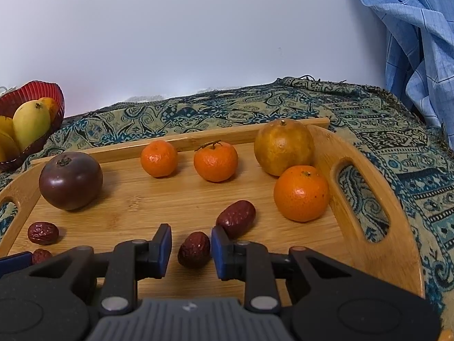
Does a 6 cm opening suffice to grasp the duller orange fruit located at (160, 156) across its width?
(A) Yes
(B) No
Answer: (A) Yes
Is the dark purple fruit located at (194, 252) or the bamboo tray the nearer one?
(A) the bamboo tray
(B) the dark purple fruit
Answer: (B) the dark purple fruit
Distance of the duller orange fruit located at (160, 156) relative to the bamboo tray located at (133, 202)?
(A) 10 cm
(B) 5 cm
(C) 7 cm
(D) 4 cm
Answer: (B) 5 cm
